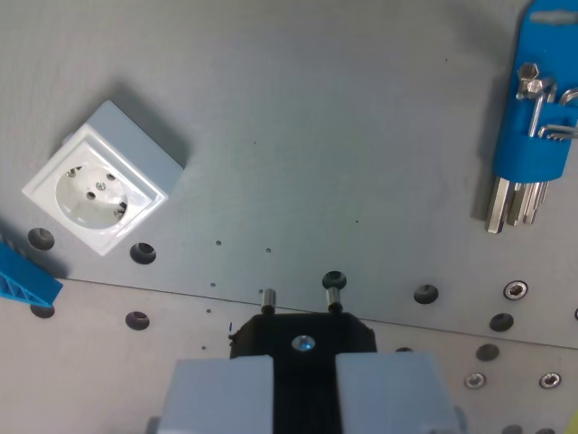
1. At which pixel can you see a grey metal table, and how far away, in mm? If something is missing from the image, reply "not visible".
343,127, 353 mm
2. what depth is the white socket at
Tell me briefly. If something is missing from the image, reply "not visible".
I'd estimate 333 mm.
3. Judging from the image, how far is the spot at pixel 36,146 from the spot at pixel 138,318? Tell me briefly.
They're about 142 mm apart.
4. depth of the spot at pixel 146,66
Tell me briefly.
Somewhere near 334 mm.
